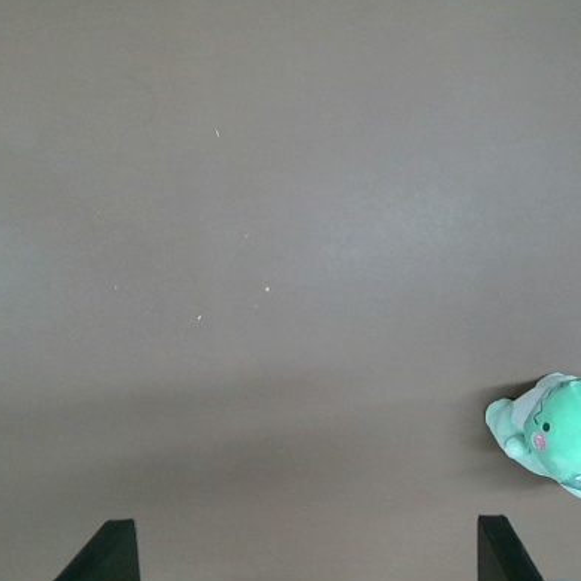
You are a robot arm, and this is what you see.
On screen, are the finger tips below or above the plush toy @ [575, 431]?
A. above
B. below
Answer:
B
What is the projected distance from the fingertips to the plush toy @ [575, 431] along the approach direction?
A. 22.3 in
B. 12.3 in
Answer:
B
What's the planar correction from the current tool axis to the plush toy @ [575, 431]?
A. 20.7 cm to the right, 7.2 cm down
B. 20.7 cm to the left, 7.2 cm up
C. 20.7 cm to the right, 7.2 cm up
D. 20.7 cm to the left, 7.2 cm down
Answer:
A
